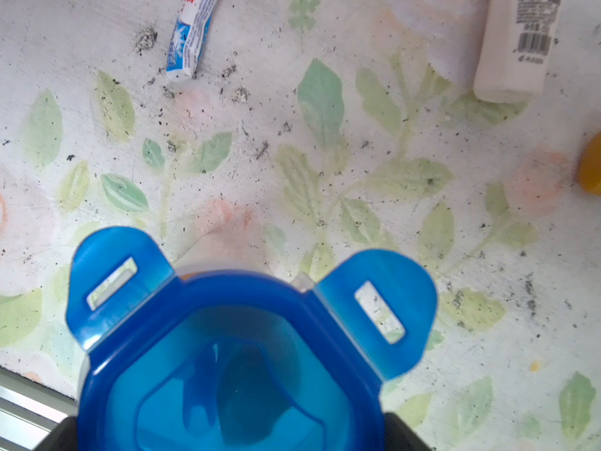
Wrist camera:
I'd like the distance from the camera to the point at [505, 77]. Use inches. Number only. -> 9.7
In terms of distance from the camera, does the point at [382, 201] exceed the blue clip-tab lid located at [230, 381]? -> yes
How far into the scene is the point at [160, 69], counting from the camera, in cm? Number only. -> 20.5
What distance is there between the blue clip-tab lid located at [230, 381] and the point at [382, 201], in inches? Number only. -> 7.5
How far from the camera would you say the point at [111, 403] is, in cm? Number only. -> 7.8
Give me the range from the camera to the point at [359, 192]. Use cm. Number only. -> 24.8
